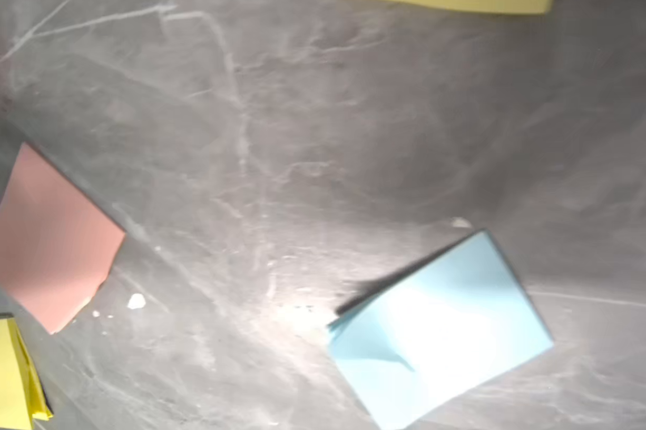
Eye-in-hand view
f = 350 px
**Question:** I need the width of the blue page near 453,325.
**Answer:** Approximately 5.3 cm

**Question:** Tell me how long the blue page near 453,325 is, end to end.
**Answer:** Approximately 8.2 cm

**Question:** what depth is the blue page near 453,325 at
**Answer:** Approximately 14.5 cm

